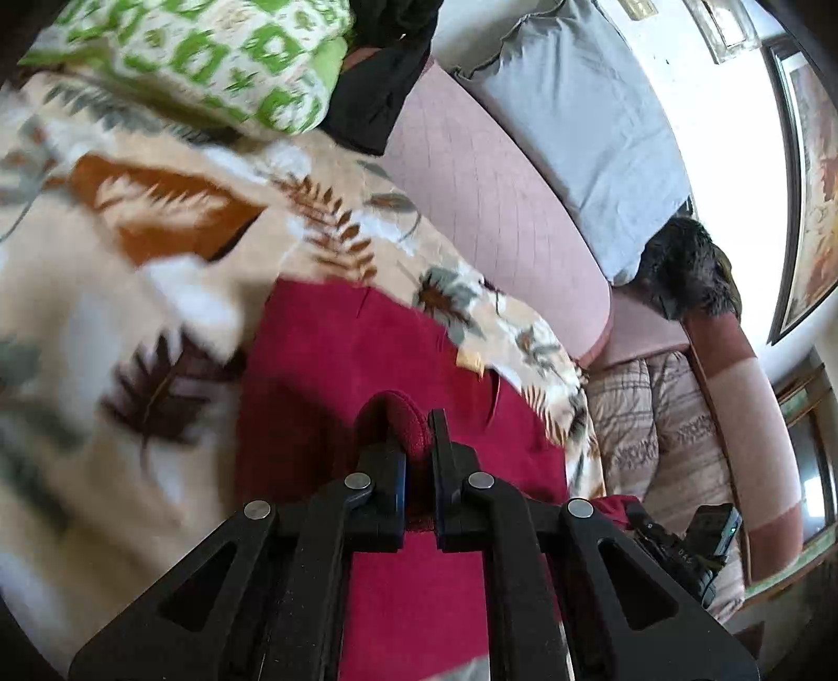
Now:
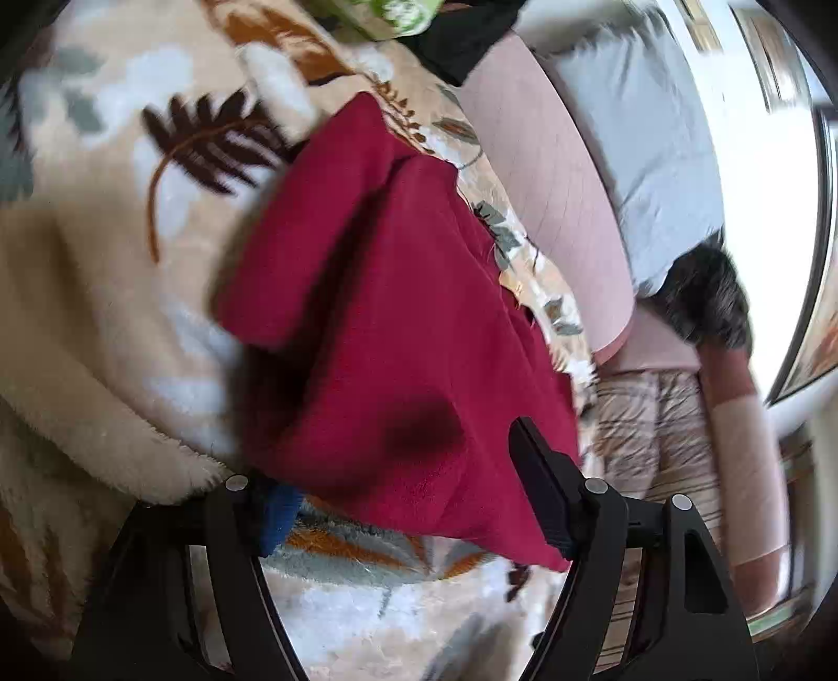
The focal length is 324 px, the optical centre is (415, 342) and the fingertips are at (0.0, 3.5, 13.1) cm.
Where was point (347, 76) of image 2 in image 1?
[259, 217]
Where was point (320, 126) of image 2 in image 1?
[252, 325]
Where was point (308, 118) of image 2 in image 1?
[231, 324]
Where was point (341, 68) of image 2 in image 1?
[251, 210]
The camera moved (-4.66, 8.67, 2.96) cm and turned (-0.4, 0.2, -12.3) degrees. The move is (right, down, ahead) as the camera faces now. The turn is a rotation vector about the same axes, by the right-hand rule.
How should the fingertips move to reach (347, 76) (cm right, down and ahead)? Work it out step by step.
In image 1: (259, 217)
Lens distortion: too large to triangulate
Depth ≈ 18.3 cm
Right of the camera ≈ -5.2 cm
Down from the camera ≈ -20.6 cm
From the fingertips = (right, down, depth) − fingertips = (-5.2, -20.6, 18.3) − (0.0, 3.5, 13.1) = (-5.2, -24.1, 5.2) cm
If I closed now, would that point be between the fingertips? no
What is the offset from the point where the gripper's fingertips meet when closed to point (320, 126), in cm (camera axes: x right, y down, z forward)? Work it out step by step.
In image 1: (252, 325)
Lens distortion: too large to triangulate
Depth ≈ 14.4 cm
Right of the camera ≈ -5.2 cm
Down from the camera ≈ -11.9 cm
From the fingertips = (right, down, depth) − fingertips = (-5.2, -11.9, 14.4) − (0.0, 3.5, 13.1) = (-5.2, -15.4, 1.3) cm
If I closed now, would that point be between the fingertips? no
